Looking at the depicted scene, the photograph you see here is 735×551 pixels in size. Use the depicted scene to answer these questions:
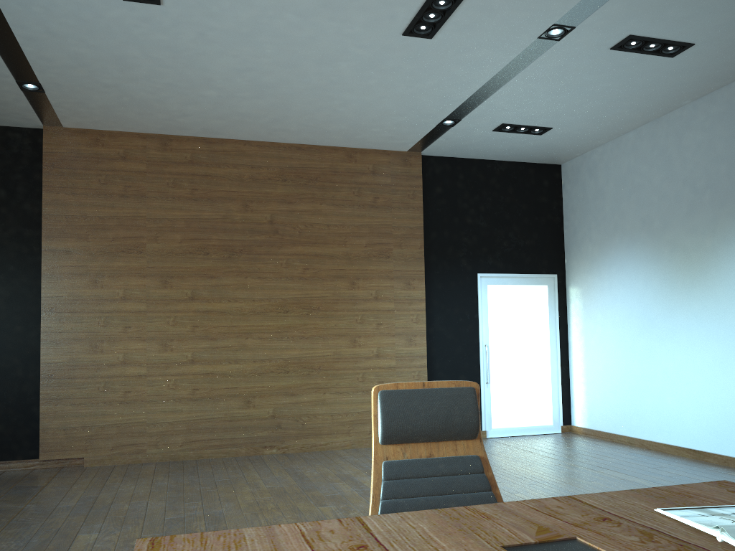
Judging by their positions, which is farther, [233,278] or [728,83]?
[233,278]

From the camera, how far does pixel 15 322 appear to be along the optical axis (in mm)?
6839

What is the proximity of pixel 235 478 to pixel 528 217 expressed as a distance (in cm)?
521

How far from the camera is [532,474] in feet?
19.6

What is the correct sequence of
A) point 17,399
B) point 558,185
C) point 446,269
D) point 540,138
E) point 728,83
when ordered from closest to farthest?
point 728,83 → point 17,399 → point 540,138 → point 446,269 → point 558,185

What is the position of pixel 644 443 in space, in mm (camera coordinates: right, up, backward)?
(3170, -1592, -7284)

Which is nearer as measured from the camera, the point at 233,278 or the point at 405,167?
the point at 233,278

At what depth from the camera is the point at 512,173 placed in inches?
342

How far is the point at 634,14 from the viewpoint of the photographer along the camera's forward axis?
4.83m

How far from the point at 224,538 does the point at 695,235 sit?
6.43 m

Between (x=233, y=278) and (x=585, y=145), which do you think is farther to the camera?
(x=585, y=145)

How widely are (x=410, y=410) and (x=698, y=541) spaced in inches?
38.1

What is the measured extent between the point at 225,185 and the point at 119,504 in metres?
3.81

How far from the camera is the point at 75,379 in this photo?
6.88 meters

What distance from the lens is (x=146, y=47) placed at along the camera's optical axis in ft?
17.0

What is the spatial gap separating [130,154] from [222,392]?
9.47 ft

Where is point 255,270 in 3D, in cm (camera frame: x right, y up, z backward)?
(-133, 40, -750)

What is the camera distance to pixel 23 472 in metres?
6.60

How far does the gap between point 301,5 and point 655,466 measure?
17.3 ft

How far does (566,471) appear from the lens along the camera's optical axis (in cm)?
609

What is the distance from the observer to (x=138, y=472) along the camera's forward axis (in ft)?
21.3

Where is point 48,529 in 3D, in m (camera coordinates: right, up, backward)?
(-2.25, -1.58, -4.49)

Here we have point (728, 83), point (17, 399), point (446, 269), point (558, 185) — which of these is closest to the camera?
point (728, 83)
